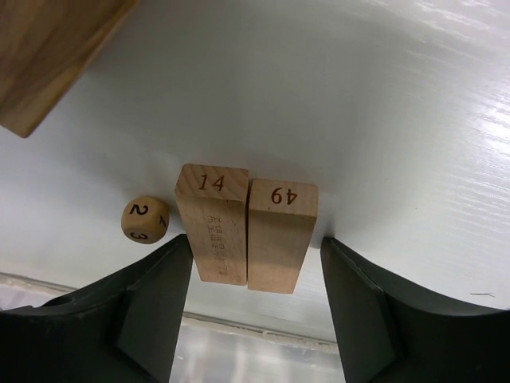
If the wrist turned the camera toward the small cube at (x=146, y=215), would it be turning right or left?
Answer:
left
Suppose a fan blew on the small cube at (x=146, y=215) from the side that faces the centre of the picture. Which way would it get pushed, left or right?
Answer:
left
